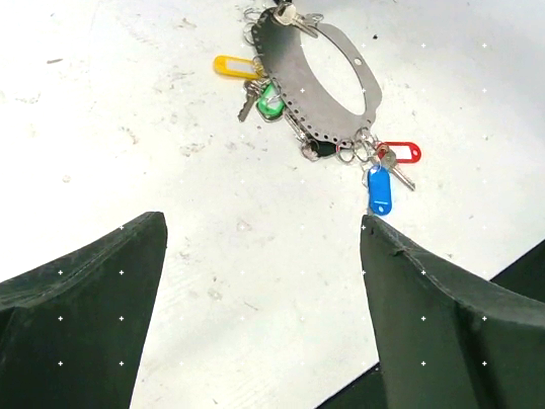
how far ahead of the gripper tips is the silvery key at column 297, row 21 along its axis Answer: ~0.337m
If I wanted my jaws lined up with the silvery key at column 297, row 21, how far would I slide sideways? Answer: Right 0.023m
